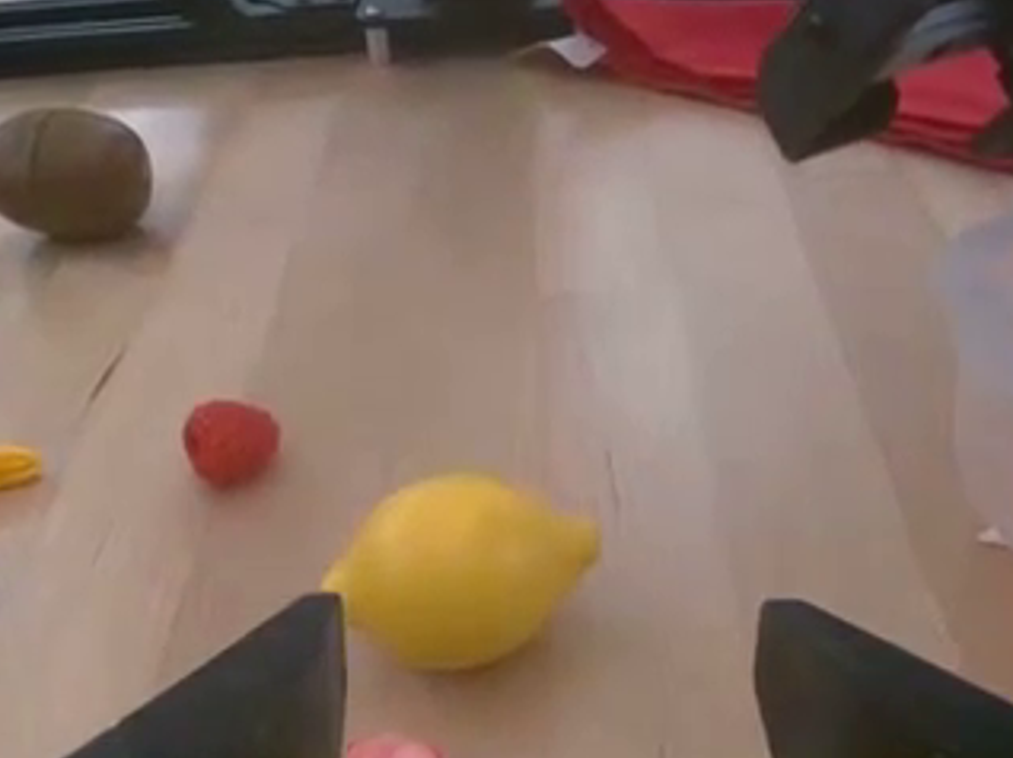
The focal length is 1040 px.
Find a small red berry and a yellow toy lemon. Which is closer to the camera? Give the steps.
Small red berry: pixel (234, 428), depth ≈ 29.5 cm
Yellow toy lemon: pixel (466, 562), depth ≈ 22.2 cm
Comparison: 22.2 < 29.5
Closer to the camera: yellow toy lemon
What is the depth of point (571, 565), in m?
0.23
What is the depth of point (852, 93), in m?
0.18
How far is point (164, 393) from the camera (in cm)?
33.8
